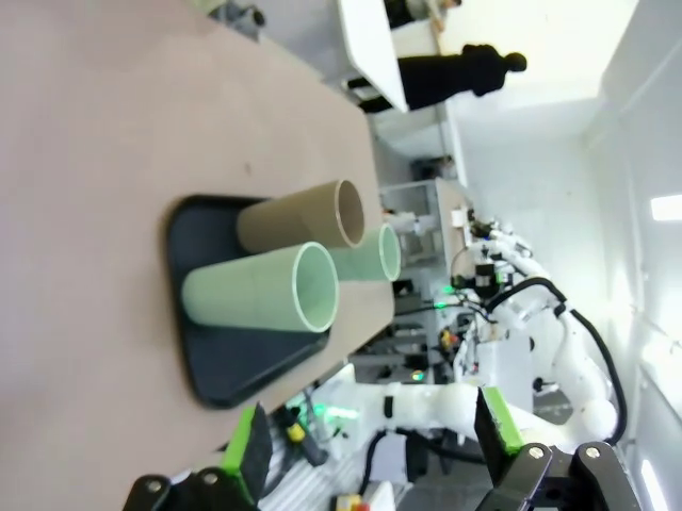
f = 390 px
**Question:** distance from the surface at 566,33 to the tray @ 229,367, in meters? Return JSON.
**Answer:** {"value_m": 4.29}

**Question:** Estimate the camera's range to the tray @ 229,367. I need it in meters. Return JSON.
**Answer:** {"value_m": 0.47}

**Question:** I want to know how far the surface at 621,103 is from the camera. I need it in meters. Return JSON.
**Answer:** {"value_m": 3.02}

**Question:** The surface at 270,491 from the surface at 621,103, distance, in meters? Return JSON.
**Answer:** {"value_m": 4.37}

